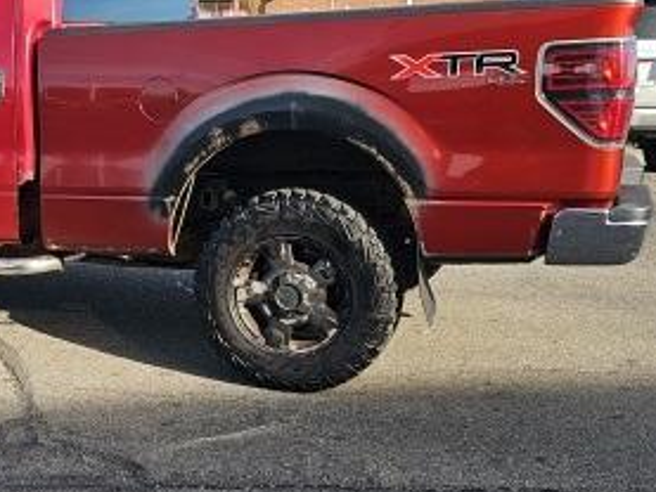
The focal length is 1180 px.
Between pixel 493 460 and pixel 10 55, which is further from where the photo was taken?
pixel 10 55

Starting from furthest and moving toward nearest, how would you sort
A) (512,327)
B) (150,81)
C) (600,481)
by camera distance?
(512,327), (150,81), (600,481)

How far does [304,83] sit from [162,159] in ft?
2.29

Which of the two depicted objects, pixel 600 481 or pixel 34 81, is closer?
pixel 600 481

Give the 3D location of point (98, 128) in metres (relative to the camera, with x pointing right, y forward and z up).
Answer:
(-1.00, 5.11, 0.51)

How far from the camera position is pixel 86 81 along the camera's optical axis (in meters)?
5.07

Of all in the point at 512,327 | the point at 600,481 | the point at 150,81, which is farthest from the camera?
the point at 512,327

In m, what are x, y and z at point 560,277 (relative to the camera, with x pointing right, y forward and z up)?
(1.45, 7.75, -0.21)

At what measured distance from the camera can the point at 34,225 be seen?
5463mm

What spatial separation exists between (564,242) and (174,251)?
166cm

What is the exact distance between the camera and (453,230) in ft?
16.1

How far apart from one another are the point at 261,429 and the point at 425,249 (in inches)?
40.0

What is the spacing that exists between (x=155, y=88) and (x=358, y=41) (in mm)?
876

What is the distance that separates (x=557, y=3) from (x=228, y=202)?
5.45 ft

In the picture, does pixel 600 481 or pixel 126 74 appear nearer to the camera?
pixel 600 481

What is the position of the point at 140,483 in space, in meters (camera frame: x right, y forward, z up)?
(-0.65, 4.03, -0.83)

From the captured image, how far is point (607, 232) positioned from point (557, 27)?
818 mm

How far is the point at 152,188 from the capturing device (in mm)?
5085

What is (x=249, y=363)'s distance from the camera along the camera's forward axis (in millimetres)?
5093

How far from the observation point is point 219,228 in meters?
5.18

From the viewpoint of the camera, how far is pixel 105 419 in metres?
4.72

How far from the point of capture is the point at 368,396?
5.10m

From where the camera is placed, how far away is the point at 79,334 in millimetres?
6060
